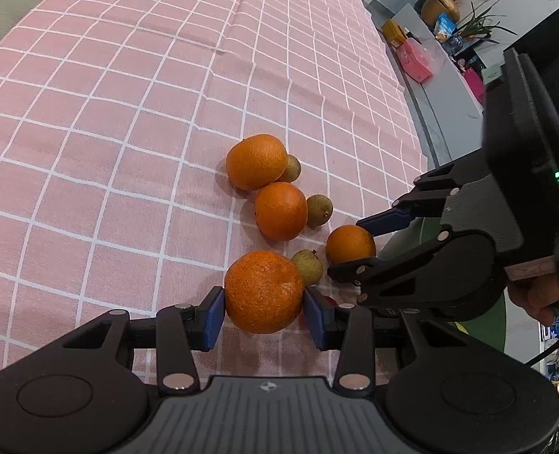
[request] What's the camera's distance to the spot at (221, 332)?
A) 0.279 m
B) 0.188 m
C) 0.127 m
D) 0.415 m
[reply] B
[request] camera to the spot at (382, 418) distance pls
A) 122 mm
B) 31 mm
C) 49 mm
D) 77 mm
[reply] C
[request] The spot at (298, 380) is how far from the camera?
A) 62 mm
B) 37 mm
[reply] A
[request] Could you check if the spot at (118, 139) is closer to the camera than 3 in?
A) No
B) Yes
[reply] A
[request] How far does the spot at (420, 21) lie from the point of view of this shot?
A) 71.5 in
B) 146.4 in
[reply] A
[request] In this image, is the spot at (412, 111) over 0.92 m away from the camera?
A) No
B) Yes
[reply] B
